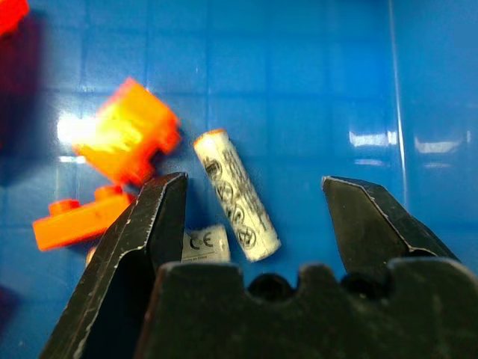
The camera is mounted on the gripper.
Suppose the white battery @ (255, 231) and the small orange plastic building brick @ (72, 224) trade spots. Would the white battery @ (255, 231) then be the one farther left in the image?
A) yes
B) no
A

To make space for a caption beside the white battery @ (255, 231), away from the small orange plastic building brick @ (72, 224), should the image be padded on the left or right edge?
A) right
B) left
A

